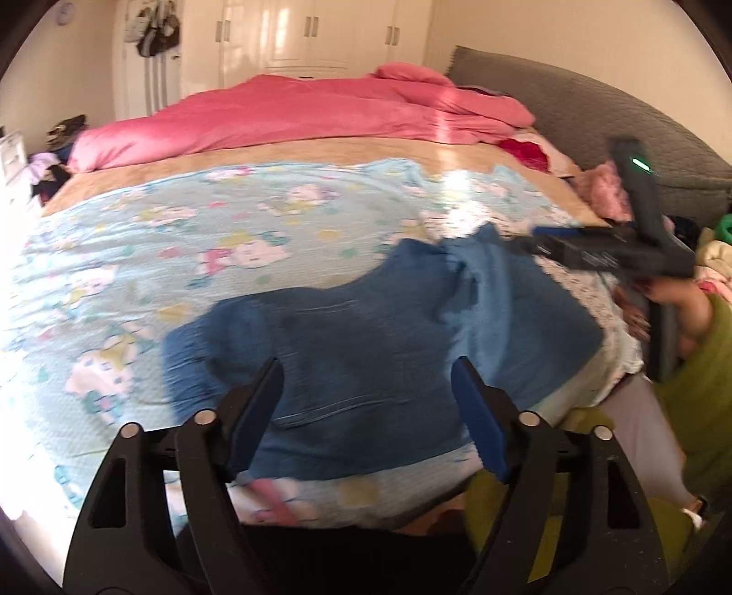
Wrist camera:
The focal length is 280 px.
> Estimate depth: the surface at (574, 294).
It's about 33.4 centimetres away.
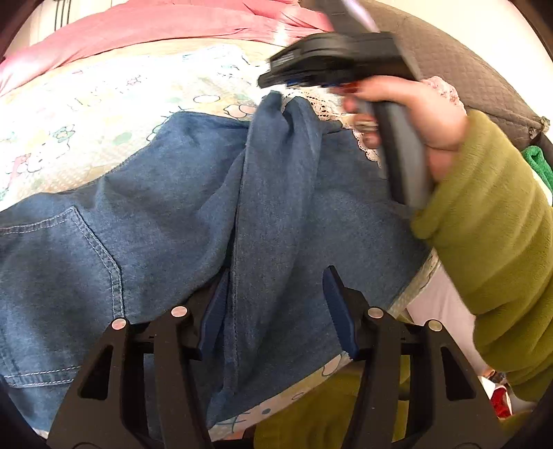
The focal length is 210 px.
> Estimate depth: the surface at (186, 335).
It's about 6.5 centimetres away.
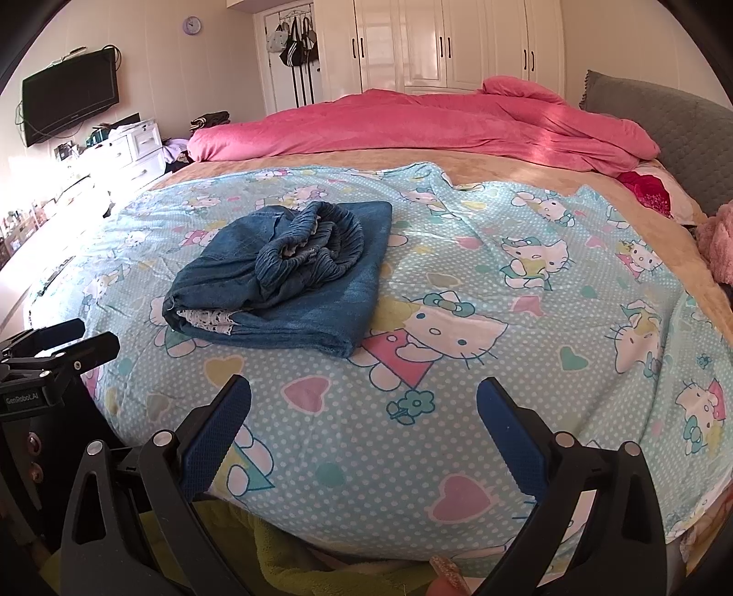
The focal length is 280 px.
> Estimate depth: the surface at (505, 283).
It's about 24.7 centimetres away.
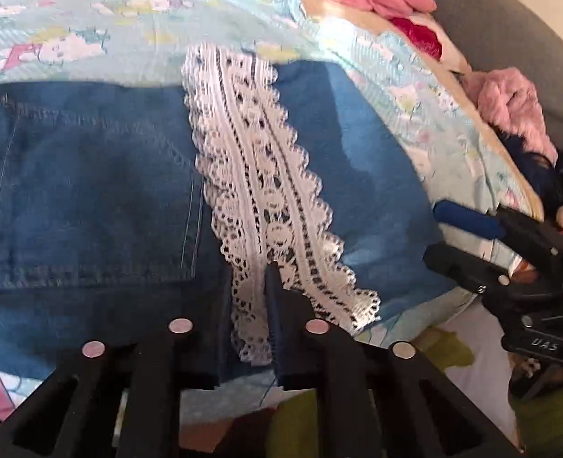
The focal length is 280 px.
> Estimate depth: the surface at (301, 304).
It's about 9.8 centimetres away.
